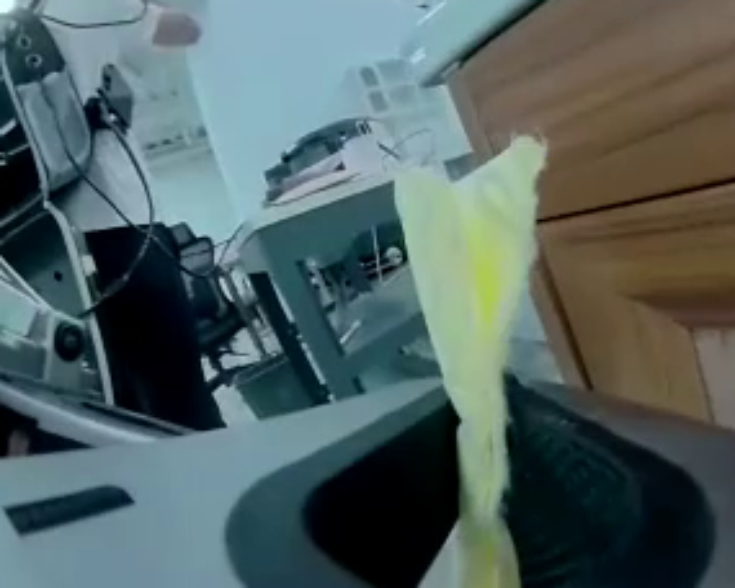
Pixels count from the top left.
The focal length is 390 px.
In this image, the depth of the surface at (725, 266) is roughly 0.084 m.
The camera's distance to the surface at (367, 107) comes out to 3.566 m.
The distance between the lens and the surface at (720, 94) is 0.062 m.
